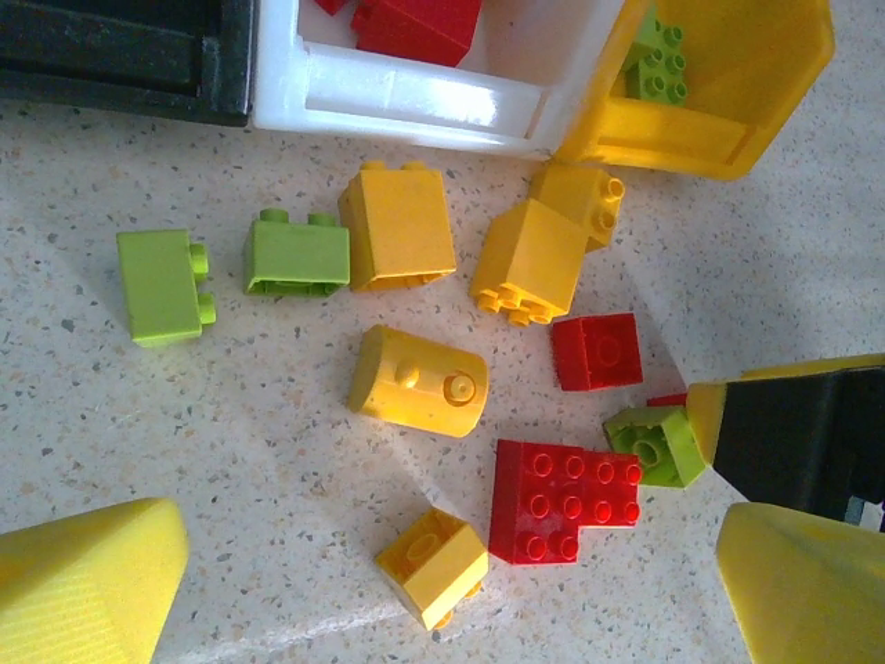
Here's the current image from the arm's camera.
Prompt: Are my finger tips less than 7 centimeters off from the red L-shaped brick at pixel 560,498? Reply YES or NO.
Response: NO.

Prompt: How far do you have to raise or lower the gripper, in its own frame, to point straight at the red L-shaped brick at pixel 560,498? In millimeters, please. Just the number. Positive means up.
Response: -89

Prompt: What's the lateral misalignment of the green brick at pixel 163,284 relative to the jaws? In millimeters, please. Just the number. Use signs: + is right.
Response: -84

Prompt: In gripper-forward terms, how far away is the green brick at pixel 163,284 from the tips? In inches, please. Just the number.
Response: 3.0

